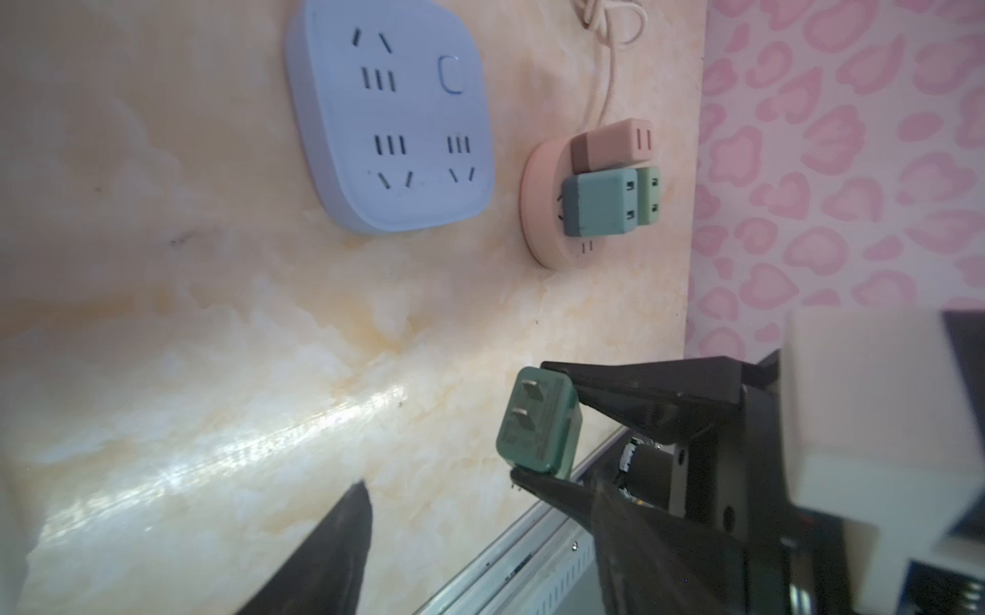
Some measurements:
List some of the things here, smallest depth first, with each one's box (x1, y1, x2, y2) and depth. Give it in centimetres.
pink plug adapter: [570, 118, 654, 174], 23.1 cm
round pink power strip: [520, 137, 606, 270], 25.5 cm

